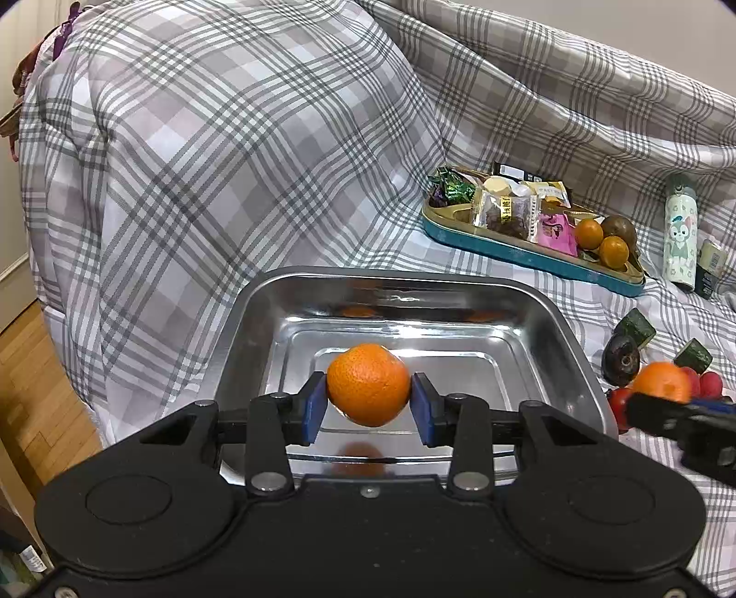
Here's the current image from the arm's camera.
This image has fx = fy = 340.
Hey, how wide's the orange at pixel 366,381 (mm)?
About 35 mm.
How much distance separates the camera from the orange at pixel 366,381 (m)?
About 0.133 m.
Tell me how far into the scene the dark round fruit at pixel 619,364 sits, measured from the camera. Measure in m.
About 0.229 m.
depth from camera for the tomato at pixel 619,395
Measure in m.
About 0.200 m.
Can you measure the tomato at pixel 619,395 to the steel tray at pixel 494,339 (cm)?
About 11.5 cm.
